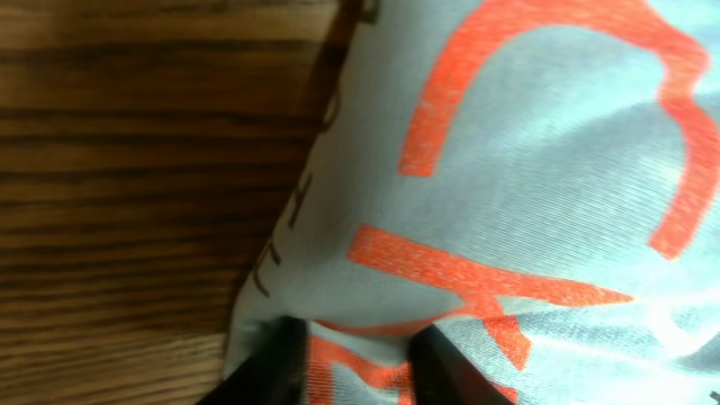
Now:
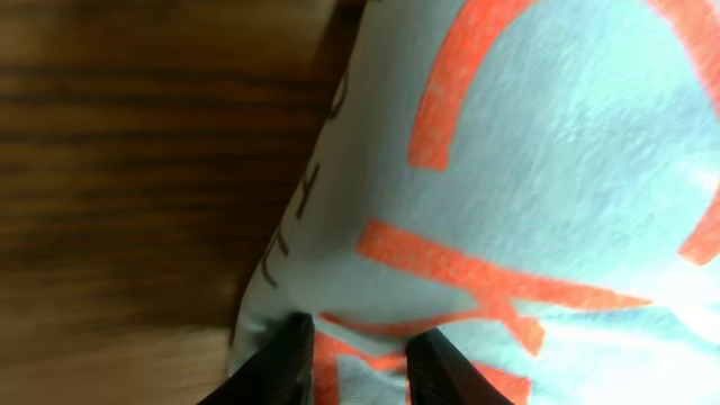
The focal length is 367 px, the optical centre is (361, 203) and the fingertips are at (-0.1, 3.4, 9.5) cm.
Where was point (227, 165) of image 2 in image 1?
[220, 196]
